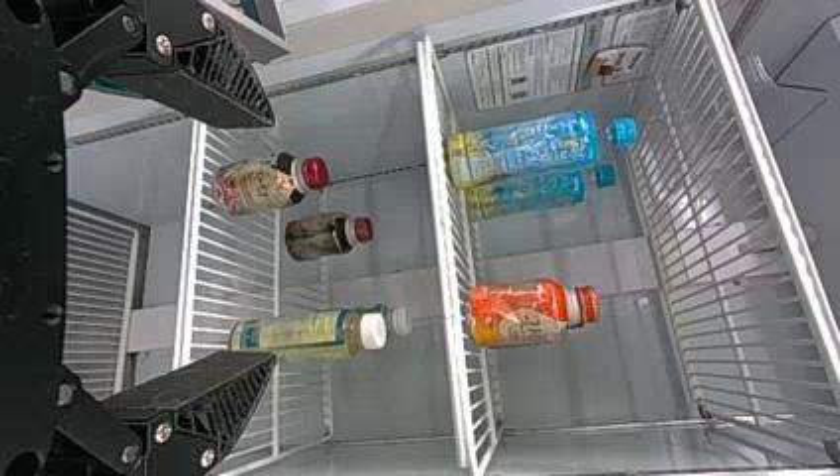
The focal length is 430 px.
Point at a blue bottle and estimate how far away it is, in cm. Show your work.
Position in the image: (520, 193)
Edges: (469, 203), (615, 179)
Apparent size = √((615 − 469)² + (203 − 179)²) = 148 px
Real size ≈ 19.7 cm
Distance from the camera = focal length × real size ÷ apparent size = 430 × 19.7 ÷ 148 = 57.2 cm
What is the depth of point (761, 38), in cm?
54.5
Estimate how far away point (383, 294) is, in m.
0.761
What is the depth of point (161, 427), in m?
0.110
